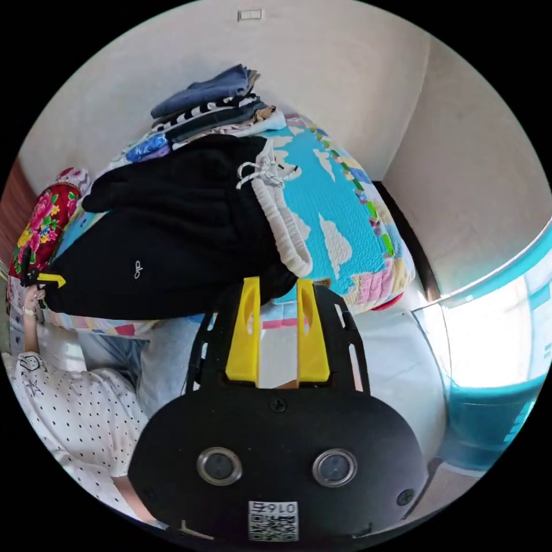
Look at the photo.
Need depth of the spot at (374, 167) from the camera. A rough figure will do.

Looks like 1.26 metres.

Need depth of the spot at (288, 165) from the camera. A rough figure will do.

Looks like 0.42 metres.

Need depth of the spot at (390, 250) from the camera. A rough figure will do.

Looks like 0.30 metres.

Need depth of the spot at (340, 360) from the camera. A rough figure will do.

Looks like 0.06 metres.

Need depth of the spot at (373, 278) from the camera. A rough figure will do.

Looks like 0.31 metres.

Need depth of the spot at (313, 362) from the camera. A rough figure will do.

Looks like 0.06 metres.

